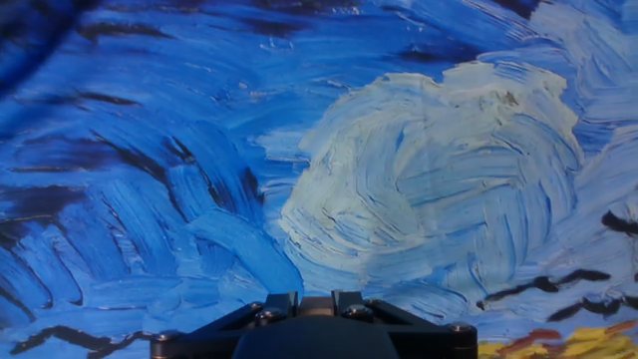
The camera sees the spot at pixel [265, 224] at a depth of 0.338 metres.
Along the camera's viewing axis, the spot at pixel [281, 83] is 0.328 metres out.
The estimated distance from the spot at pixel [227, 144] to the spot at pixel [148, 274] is 0.116 metres.
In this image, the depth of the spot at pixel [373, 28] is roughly 0.323 metres.
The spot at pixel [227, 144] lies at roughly 0.332 metres from the camera.
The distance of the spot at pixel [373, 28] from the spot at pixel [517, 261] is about 0.203 metres.
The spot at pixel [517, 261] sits 0.338 metres from the camera.
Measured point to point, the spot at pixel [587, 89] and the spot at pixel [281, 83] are 0.221 metres apart.
